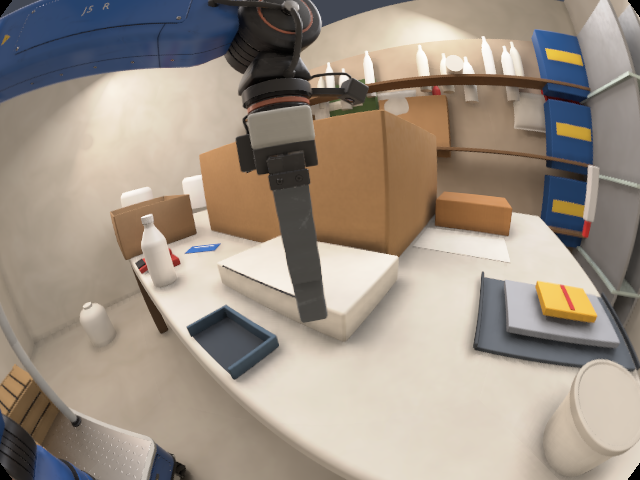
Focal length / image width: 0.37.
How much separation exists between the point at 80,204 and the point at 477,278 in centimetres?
256.6

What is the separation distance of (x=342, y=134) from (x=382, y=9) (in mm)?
2384

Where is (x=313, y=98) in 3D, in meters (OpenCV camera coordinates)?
(-0.055, -1.201, 1.747)

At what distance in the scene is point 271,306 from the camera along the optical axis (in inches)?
15.53

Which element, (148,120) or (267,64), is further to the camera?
(148,120)

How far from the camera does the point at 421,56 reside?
4.196 ft

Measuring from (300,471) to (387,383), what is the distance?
0.733 metres

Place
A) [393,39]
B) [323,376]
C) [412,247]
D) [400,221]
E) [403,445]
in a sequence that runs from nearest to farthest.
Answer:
[403,445] → [323,376] → [400,221] → [412,247] → [393,39]

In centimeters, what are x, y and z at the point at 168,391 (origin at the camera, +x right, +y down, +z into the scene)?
(-77.2, 77.2, 84.6)

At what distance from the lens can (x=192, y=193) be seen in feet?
5.475

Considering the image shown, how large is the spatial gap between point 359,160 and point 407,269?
260mm

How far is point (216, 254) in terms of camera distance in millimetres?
688

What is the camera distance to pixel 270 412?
0.208 metres

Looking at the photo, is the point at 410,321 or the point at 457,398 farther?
the point at 410,321

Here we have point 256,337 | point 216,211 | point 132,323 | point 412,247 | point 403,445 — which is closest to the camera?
point 403,445

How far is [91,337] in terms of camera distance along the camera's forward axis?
99.5 centimetres

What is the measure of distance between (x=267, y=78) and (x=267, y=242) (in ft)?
1.477

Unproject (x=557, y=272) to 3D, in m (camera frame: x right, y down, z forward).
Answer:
(0.589, 0.081, 0.366)

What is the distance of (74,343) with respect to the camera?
990 millimetres

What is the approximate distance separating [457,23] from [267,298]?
2.508 metres

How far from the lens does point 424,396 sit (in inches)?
8.12

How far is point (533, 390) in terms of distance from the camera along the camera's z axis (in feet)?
0.514

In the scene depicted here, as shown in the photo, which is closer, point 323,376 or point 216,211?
point 323,376
